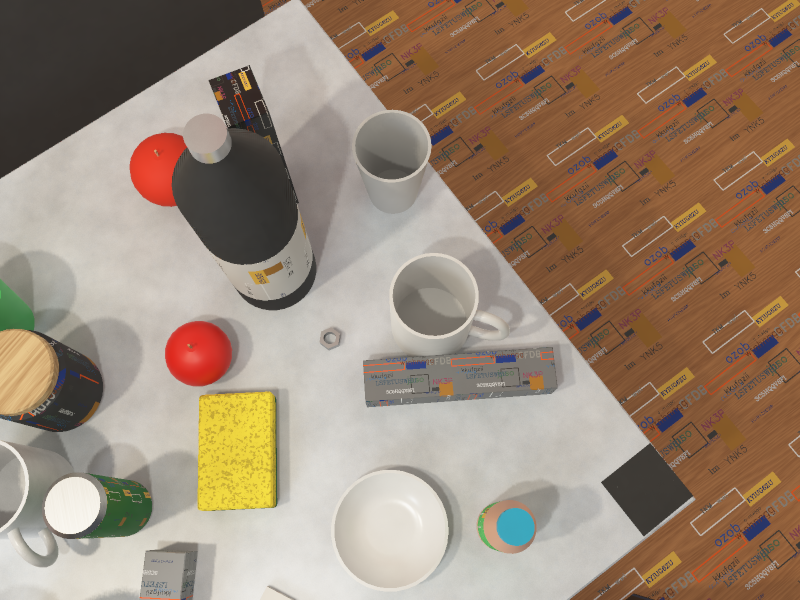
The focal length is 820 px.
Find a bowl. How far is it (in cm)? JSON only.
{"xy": [389, 530], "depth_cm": 78.7}
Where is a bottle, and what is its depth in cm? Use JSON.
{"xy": [244, 212], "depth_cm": 61.4}
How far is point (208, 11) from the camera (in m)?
1.11
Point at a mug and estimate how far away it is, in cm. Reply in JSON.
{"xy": [437, 307], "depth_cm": 84.5}
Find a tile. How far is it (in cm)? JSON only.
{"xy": [647, 489], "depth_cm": 79.8}
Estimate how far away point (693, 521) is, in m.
1.45
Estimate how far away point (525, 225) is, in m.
1.59
